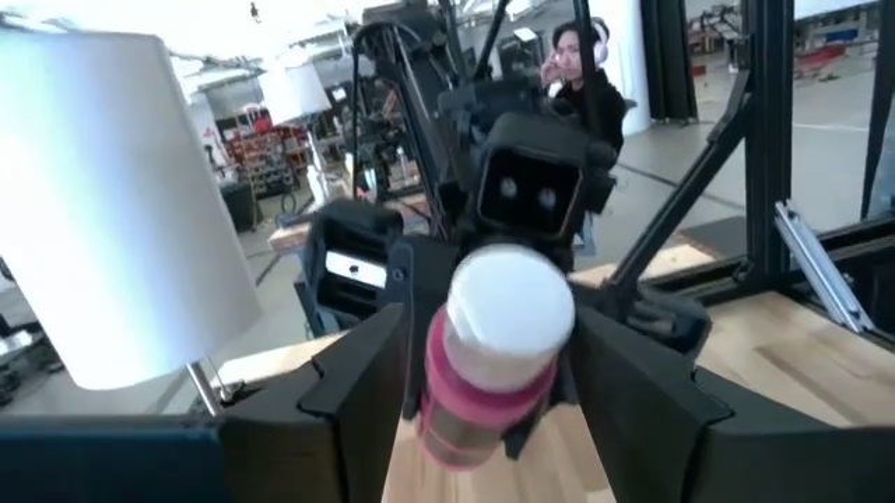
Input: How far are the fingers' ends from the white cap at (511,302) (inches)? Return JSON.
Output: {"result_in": 0.6}
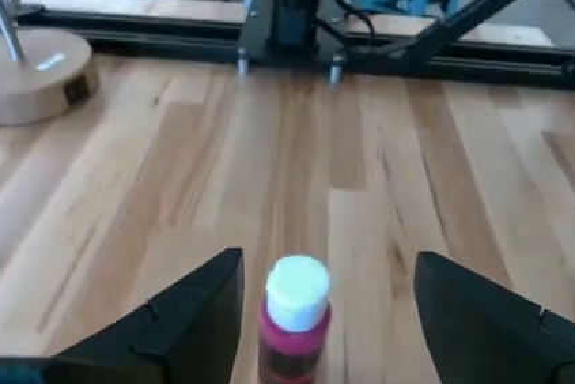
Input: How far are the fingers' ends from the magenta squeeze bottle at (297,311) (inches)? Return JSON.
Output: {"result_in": 3.1}
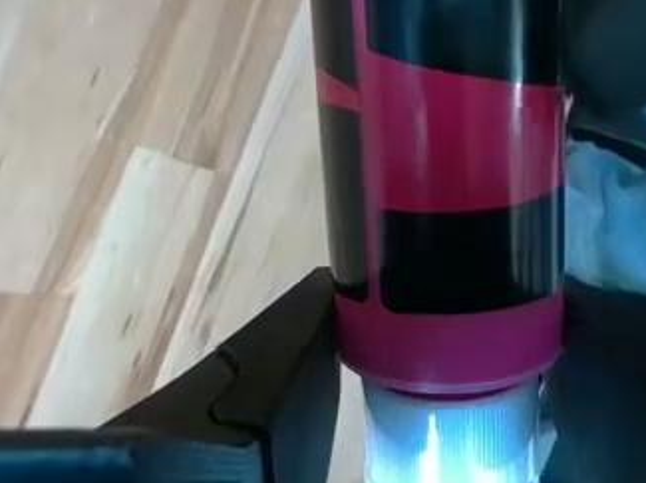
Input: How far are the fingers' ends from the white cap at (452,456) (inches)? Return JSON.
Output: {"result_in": 1.2}
